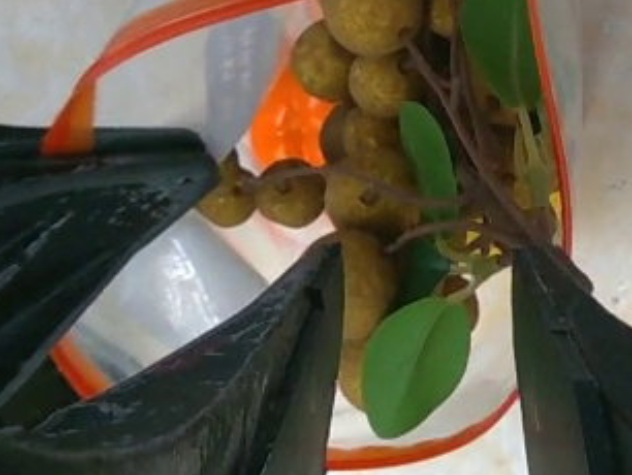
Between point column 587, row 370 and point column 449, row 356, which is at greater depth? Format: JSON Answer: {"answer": "point column 449, row 356"}
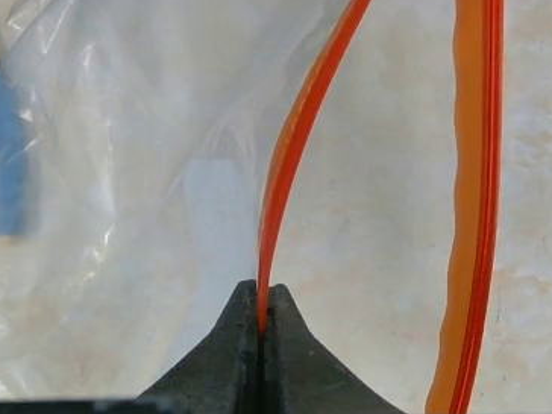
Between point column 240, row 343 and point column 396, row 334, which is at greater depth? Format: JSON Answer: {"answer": "point column 396, row 334"}
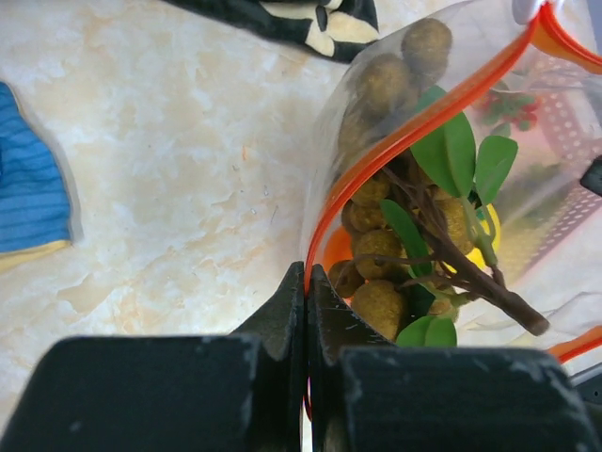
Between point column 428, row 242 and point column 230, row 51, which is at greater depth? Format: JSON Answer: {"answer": "point column 230, row 51"}
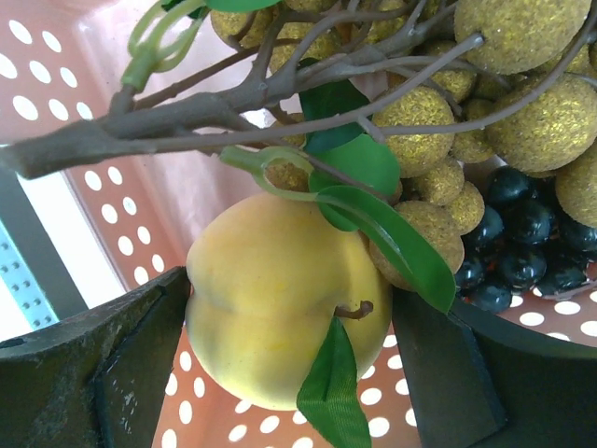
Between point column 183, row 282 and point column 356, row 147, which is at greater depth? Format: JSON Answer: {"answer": "point column 183, row 282"}
